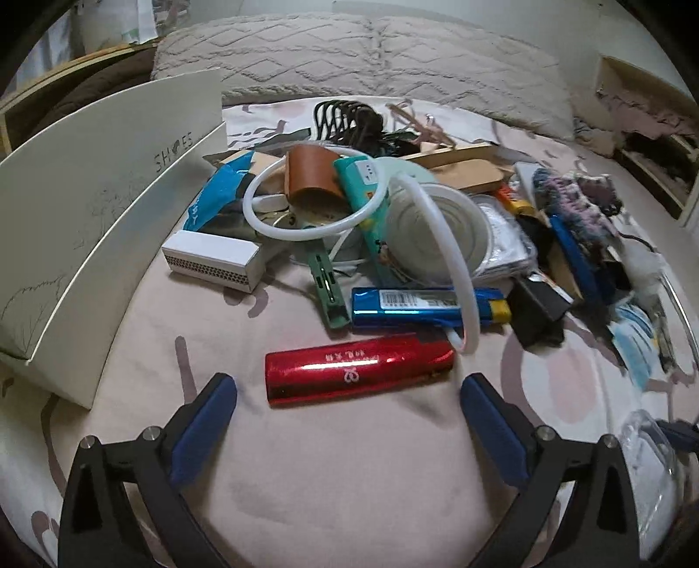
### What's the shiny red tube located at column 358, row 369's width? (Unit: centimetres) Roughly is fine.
That'd be about 2cm.

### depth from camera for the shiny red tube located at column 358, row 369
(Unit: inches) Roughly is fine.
That's 4in.

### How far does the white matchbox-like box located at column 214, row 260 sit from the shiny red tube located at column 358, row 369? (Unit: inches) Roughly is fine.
About 3in apart.

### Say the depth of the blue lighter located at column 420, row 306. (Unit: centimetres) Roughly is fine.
Estimated at 12cm.

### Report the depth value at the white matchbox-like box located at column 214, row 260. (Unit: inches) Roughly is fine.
Estimated at 5in.

